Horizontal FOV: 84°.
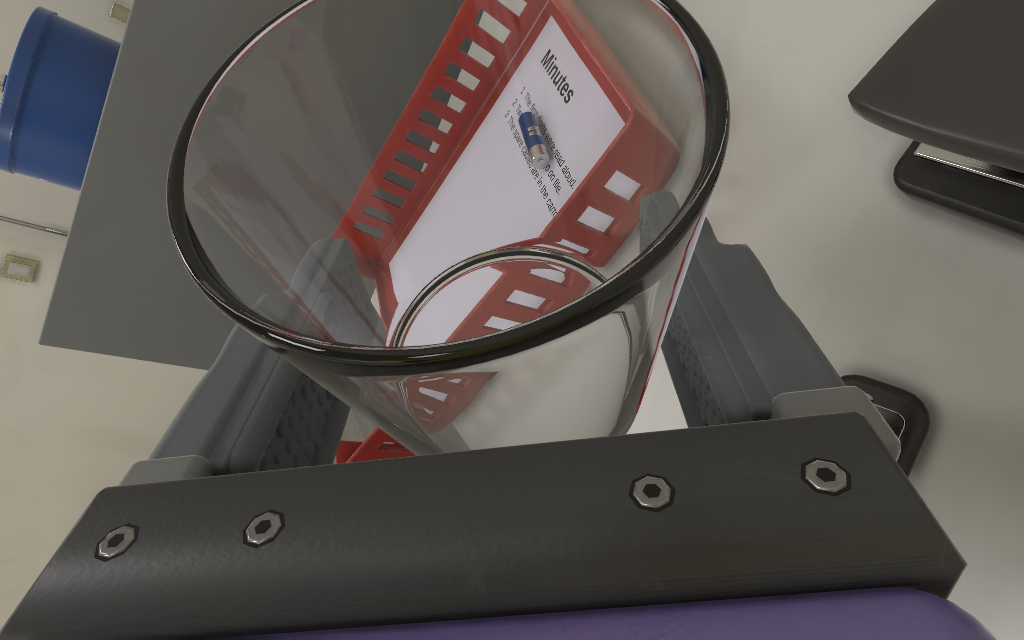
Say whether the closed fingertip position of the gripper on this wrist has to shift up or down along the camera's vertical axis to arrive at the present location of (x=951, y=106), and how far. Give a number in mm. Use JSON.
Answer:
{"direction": "up", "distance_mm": 46}

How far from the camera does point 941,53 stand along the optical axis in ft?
0.563

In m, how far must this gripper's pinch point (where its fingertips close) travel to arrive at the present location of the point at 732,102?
0.226

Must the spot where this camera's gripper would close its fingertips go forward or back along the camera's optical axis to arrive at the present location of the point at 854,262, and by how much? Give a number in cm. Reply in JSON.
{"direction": "forward", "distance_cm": 9.1}

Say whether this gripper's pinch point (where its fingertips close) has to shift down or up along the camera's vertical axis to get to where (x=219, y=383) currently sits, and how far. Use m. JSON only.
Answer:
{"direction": "down", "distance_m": 0.027}

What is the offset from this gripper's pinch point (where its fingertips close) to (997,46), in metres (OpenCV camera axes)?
(0.141, -0.062, 0.009)

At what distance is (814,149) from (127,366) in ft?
8.762

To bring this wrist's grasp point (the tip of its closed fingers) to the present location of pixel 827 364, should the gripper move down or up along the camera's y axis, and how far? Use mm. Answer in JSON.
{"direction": "down", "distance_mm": 22}

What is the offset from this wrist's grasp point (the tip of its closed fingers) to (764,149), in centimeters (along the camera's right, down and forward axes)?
(13.1, -7.1, 13.7)

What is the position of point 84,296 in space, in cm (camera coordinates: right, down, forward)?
(-45.5, -2.5, 60.6)

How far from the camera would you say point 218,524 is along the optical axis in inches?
2.58

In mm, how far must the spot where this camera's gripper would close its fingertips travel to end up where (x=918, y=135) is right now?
132

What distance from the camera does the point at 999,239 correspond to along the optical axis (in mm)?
207

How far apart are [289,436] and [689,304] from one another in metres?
0.079

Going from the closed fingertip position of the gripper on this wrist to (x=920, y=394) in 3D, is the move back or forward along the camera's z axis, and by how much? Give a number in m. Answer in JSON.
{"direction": "forward", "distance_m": 0.062}

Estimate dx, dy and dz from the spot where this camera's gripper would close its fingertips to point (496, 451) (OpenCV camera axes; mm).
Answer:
(1, 31, -85)

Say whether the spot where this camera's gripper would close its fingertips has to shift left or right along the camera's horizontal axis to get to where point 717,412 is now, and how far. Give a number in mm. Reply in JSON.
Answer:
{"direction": "right", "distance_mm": 38}

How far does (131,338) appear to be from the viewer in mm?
647

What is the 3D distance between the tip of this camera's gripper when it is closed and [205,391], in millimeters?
78
